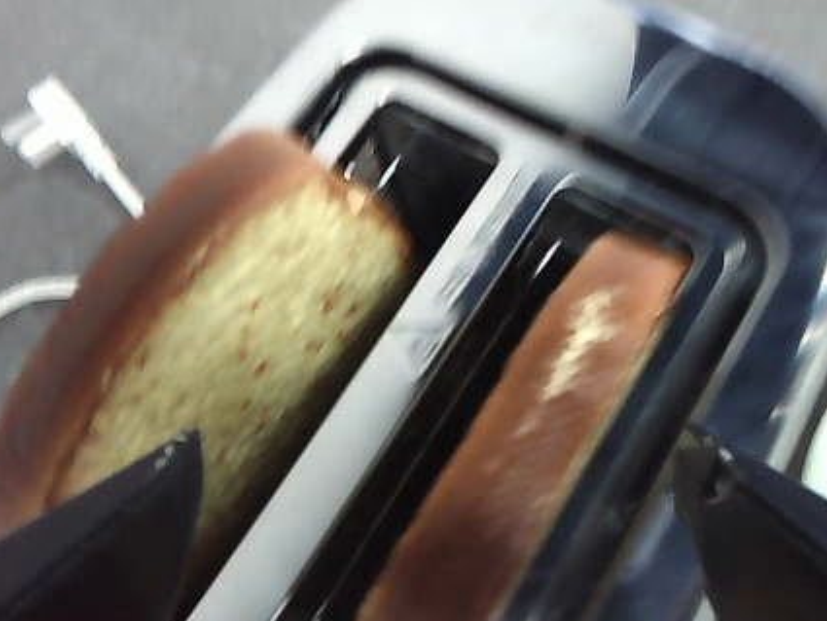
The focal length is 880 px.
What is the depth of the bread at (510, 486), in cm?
15.0
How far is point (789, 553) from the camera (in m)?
0.098
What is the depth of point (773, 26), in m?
0.432
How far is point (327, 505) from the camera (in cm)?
19.3
